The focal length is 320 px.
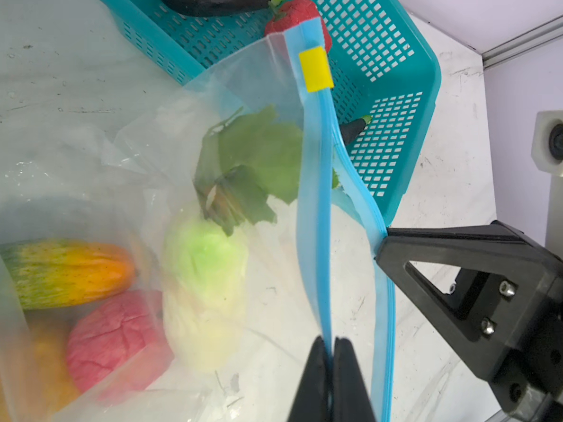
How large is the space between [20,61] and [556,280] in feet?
1.314

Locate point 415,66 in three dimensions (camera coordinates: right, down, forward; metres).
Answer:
(0.187, -0.188, 0.406)

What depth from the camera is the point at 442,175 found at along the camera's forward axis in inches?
21.86

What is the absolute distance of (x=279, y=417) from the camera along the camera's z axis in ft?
1.210

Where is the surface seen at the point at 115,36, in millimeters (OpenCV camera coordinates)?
(-154, -157, 320)

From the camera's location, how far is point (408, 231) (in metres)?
0.172

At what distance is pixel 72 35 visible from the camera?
0.305m

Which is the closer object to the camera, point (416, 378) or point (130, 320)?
point (130, 320)

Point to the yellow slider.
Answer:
(316, 70)

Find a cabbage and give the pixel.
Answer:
(202, 286)

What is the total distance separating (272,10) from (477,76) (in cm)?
52.5

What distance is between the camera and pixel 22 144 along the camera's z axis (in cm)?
28.9

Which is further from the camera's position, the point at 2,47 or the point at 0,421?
the point at 2,47

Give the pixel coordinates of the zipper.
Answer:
(319, 193)

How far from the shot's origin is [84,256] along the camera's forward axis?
0.266 meters

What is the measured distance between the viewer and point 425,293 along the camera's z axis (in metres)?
0.165

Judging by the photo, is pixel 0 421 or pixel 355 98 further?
pixel 355 98

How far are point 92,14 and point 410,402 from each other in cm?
59.4

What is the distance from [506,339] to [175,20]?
0.384 m

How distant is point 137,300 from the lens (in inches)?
10.61
